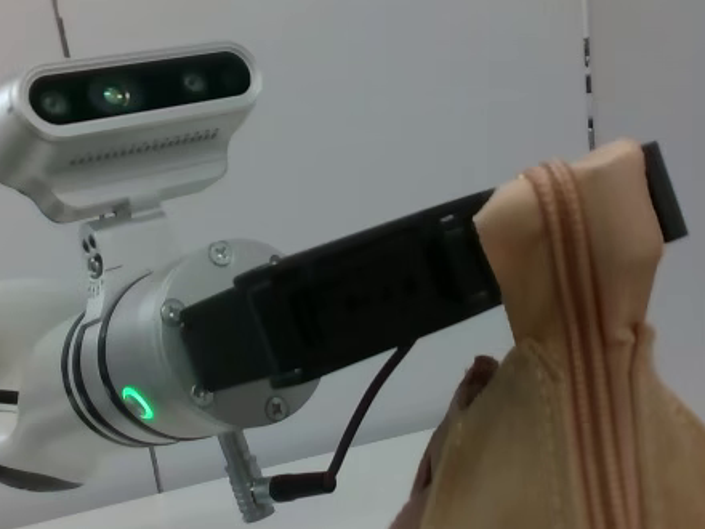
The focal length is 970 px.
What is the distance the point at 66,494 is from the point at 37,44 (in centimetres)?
35.2

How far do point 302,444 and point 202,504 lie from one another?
10.3cm

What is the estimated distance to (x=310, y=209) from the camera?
76.6cm

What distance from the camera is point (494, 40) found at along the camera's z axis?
77.1 cm

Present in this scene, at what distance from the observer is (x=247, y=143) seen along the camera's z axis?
0.741m

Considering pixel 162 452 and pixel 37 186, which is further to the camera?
pixel 162 452

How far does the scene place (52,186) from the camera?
25.0 centimetres

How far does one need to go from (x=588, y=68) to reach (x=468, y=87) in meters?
0.098

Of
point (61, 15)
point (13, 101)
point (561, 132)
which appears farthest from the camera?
point (561, 132)

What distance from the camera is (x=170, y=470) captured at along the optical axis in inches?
31.33

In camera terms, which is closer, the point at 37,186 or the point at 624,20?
the point at 37,186

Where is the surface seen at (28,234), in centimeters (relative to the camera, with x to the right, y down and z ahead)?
(-23.8, -2.2, 71.5)

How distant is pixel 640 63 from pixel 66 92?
540mm

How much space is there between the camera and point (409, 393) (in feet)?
2.719

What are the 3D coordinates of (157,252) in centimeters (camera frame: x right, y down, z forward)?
(-5.5, -0.3, 27.6)

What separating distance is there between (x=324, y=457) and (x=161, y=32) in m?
0.365

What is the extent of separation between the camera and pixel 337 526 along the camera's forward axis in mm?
691

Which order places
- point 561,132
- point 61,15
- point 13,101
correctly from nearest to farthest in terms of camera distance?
point 13,101, point 61,15, point 561,132

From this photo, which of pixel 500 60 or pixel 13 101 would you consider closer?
pixel 13 101

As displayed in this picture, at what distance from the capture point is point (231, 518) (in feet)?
2.377

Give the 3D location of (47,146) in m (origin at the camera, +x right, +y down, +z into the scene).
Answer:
(-0.074, -0.028, 0.235)

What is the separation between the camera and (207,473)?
2.637ft

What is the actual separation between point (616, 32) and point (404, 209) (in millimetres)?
205
